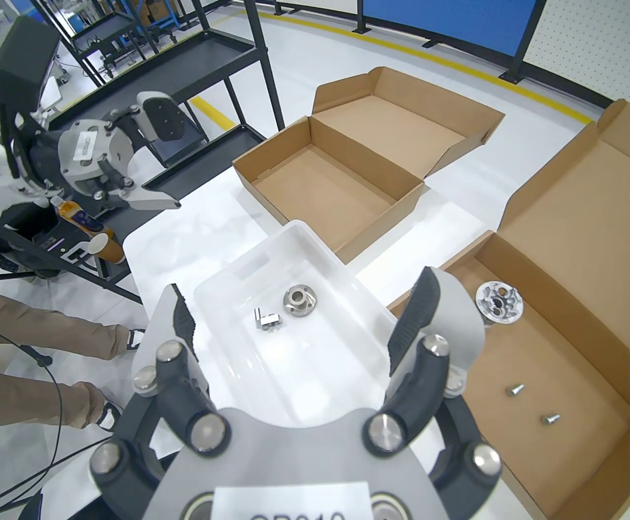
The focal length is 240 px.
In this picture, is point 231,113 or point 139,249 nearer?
point 139,249

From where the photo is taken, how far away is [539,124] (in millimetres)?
1155

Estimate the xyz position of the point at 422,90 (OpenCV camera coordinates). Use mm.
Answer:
(250, -372, 505)

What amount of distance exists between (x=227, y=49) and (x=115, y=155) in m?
0.612

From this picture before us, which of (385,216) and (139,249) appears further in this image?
(139,249)

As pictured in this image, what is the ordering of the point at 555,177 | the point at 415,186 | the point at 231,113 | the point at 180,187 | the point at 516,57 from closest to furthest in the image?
the point at 555,177 < the point at 415,186 < the point at 180,187 < the point at 516,57 < the point at 231,113

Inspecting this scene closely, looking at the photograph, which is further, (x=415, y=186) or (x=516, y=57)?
(x=516, y=57)

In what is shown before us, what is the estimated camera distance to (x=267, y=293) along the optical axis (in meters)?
0.415

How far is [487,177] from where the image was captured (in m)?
1.103

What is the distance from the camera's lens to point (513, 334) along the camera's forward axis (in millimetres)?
321

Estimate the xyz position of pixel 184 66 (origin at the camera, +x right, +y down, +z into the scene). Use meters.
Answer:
(-0.357, -0.540, 0.630)

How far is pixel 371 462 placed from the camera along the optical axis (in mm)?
52

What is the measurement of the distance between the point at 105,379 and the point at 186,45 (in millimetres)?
1461

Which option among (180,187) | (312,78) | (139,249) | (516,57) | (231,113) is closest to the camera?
(139,249)

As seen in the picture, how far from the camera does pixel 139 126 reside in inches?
10.30

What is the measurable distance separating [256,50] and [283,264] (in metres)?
0.551

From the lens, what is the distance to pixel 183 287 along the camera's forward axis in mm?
445

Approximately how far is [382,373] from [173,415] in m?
0.329

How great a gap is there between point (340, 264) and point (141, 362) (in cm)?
25.9

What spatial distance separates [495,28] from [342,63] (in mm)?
948

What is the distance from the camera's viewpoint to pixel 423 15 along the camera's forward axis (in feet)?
4.639

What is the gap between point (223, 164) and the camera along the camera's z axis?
909 mm

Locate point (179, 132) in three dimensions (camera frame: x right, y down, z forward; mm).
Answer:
(-166, -158, 292)
